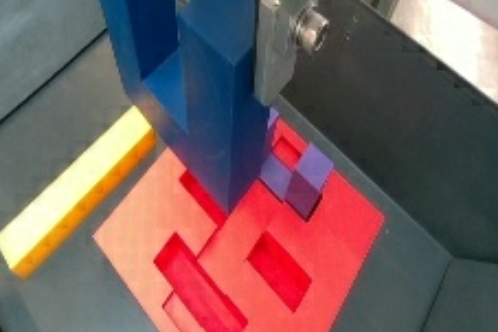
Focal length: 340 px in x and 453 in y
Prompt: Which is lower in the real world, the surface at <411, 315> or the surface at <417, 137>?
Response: The surface at <411, 315>

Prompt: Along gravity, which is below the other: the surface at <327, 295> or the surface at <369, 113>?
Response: The surface at <327, 295>

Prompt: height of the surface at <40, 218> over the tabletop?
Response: 3.7 centimeters

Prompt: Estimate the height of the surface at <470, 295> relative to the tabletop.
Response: 3.4 centimeters

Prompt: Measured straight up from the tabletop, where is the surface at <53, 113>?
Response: 0.0 centimeters

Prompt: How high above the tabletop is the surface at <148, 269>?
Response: 5.4 centimeters

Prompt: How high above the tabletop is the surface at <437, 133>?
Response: 11.1 centimeters

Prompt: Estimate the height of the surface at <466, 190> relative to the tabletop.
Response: 8.1 centimeters

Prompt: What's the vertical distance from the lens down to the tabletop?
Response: 41.5 centimeters

